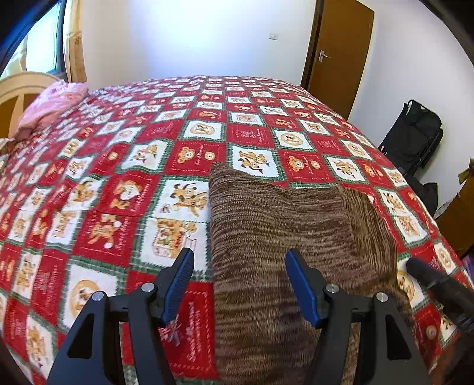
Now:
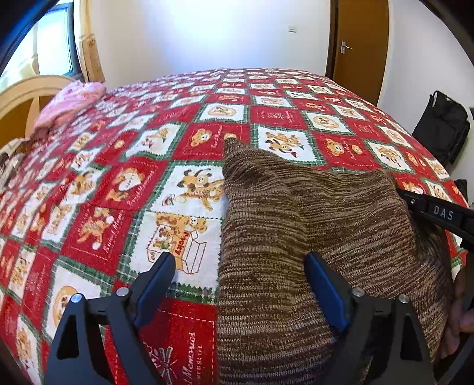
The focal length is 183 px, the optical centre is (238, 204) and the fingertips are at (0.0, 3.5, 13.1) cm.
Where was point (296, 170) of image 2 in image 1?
[262, 185]
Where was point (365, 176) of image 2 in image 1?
[320, 189]
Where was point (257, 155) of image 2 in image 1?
[235, 173]
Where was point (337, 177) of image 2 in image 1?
[296, 192]
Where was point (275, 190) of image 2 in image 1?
[249, 202]
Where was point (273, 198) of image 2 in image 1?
[247, 208]
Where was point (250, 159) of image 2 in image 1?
[230, 177]
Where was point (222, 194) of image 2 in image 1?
[205, 204]
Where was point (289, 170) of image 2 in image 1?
[258, 185]
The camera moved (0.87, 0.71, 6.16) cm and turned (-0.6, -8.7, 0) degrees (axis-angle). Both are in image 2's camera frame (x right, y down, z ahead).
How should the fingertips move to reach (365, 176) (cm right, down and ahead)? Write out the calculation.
Same point in image 1: (320, 189)
Lens distortion: too large to triangulate
Depth by eye ≈ 14.1 cm
Right of the camera ≈ 11.9 cm
Down from the camera ≈ -2.6 cm
Offset = (right, down, depth) − fingertips = (11.9, -2.6, 14.1) − (0.0, 3.5, 13.1) = (11.9, -6.1, 1.0) cm
If I closed now, would that point be between the fingertips? no
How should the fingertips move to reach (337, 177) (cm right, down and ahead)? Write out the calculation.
Same point in image 1: (296, 192)
Lens distortion: too large to triangulate
Depth by eye ≈ 14.1 cm
Right of the camera ≈ 8.6 cm
Down from the camera ≈ -2.3 cm
Offset = (right, down, depth) − fingertips = (8.6, -2.3, 14.1) − (0.0, 3.5, 13.1) = (8.6, -5.8, 1.0) cm
If I closed now, would that point be between the fingertips? no
